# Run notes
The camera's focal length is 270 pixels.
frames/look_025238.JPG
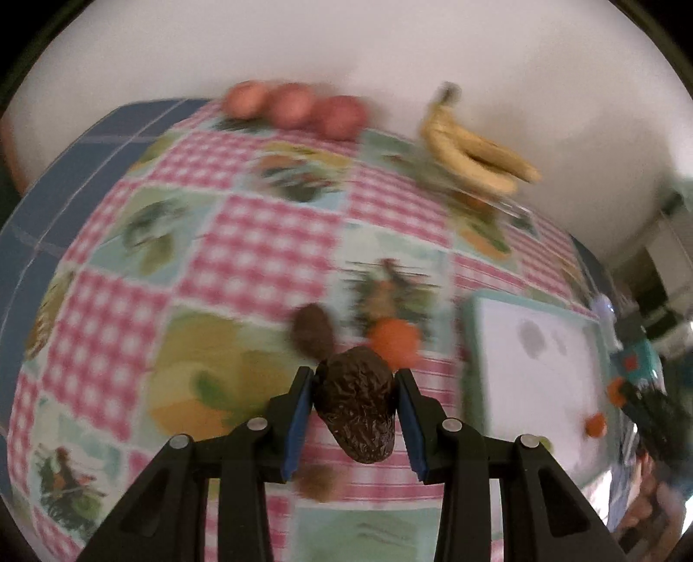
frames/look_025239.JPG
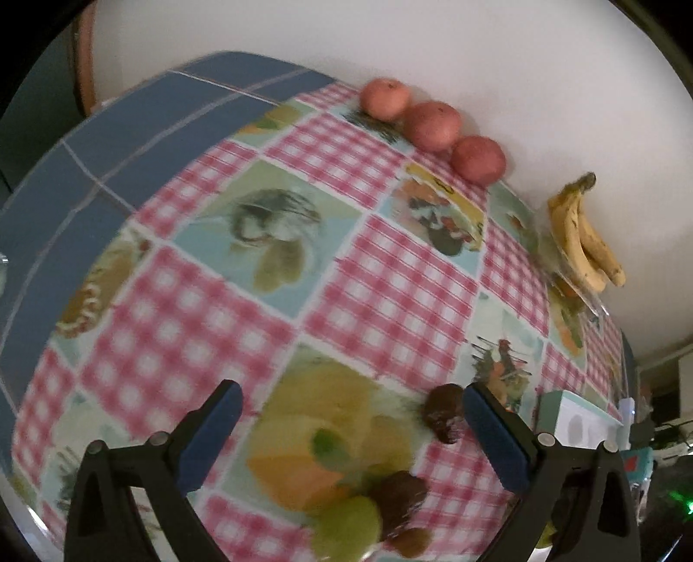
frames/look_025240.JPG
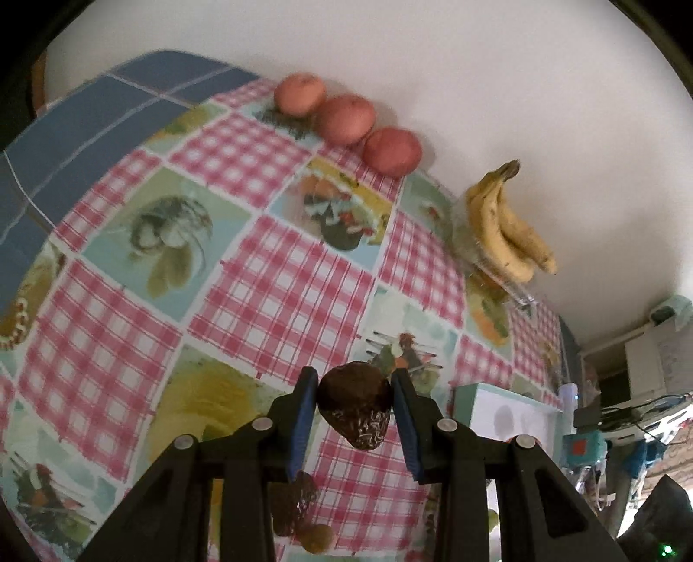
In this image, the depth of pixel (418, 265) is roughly 11.5 inches.
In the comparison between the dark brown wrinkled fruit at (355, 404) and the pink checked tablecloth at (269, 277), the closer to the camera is the dark brown wrinkled fruit.
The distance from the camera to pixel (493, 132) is 12.0 inches.
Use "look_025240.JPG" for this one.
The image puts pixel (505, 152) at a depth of 12.7 inches.
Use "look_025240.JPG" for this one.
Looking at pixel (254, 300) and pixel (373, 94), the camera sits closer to pixel (254, 300).
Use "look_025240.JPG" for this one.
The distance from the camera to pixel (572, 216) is 13.7 inches.
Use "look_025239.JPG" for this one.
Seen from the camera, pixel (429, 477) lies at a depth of 6.5 inches.
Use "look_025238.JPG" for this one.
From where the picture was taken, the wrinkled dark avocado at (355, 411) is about 4.0 inches away.
